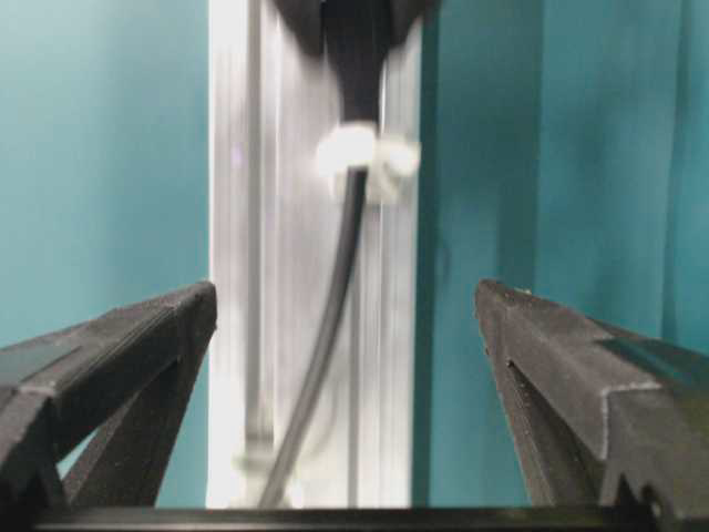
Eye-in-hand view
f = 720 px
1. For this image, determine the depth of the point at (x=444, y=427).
241 mm
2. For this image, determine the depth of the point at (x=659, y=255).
242 mm
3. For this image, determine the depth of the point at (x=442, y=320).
239 mm
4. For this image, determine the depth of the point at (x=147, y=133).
229 mm
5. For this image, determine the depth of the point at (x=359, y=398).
217 mm
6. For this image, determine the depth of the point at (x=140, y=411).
123 mm
